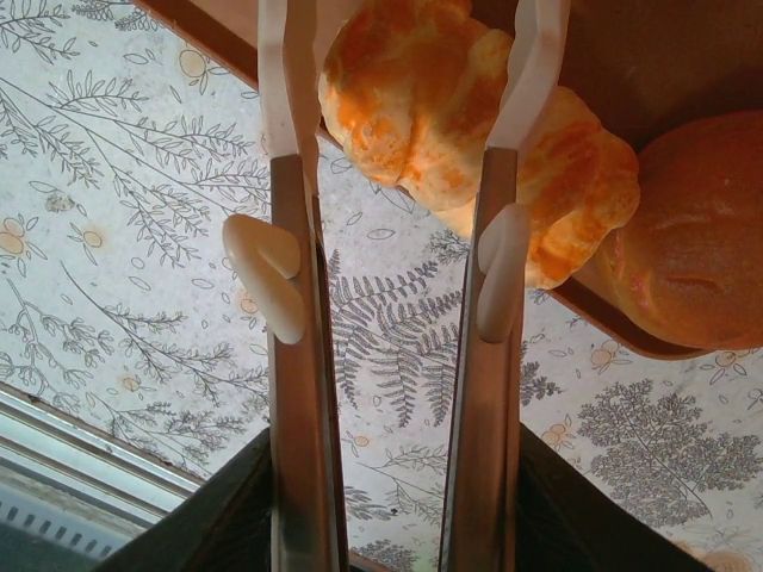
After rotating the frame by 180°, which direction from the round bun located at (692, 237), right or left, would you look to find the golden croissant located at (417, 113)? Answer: Right
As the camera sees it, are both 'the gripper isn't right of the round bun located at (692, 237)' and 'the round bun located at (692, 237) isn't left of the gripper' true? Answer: Yes
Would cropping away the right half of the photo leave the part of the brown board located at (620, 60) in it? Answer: No
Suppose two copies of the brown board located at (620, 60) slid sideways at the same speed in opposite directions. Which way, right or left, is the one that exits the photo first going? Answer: Right
